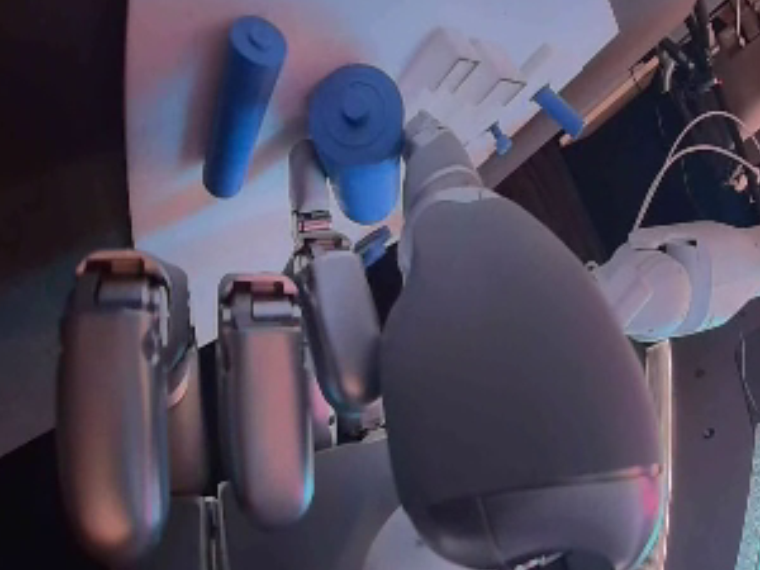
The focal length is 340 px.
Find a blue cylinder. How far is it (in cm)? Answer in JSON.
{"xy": [254, 62], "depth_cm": 6.8}
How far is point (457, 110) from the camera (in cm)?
16.4
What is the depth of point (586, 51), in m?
0.267
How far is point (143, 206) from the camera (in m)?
0.101
